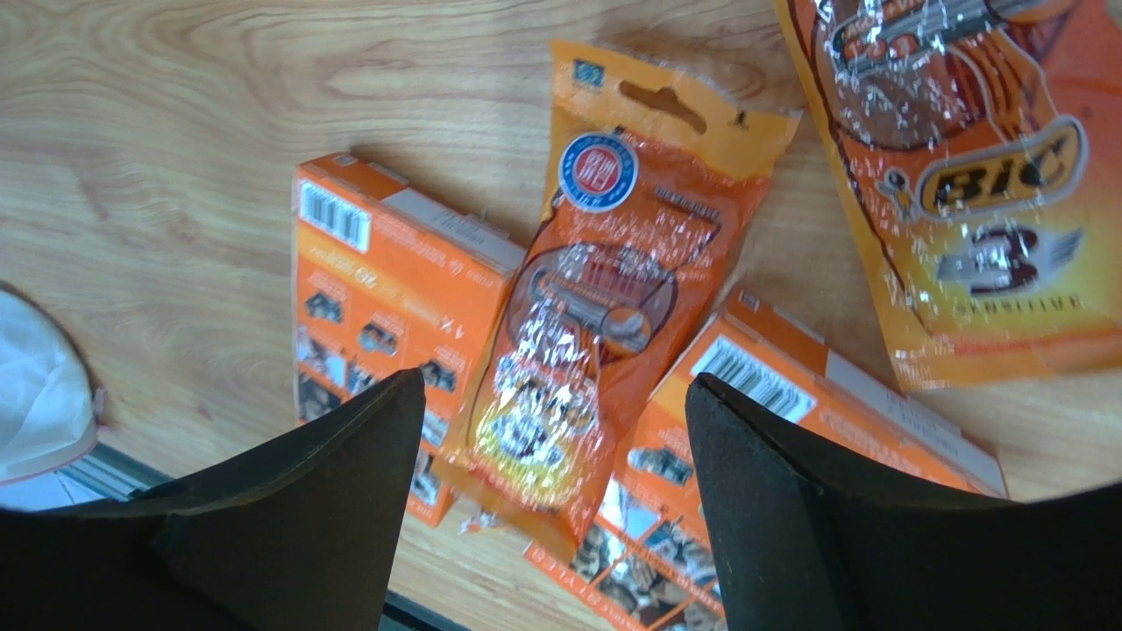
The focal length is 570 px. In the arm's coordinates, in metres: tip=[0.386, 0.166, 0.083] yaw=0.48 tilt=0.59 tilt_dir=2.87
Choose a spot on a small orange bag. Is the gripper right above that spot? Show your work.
Small orange bag: at (600, 329)
Spot straight below the gripper: (615, 305)
Error right in the picture ~ -0.004 m
Error up in the picture ~ -0.009 m
Picture right, in the arm's axes = (cos(yaw), sin(yaw)) = (cos(0.48), sin(0.48)) = (0.887, 0.462)
Picture up, in the arm's axes = (-sin(yaw), cos(yaw)) = (-0.462, 0.887)
Move = error right * picture right + error up * picture up = -0.004 * (0.887, 0.462) + (-0.009) * (-0.462, 0.887) = (0.001, -0.010) m
New position = tip + move = (0.386, 0.166) + (0.001, -0.010) = (0.387, 0.156) m
Distance to move = sqrt(0.001**2 + (-0.010)**2) = 0.010 m
Lined up (within 0.02 m)? 0.010 < 0.02, so yes
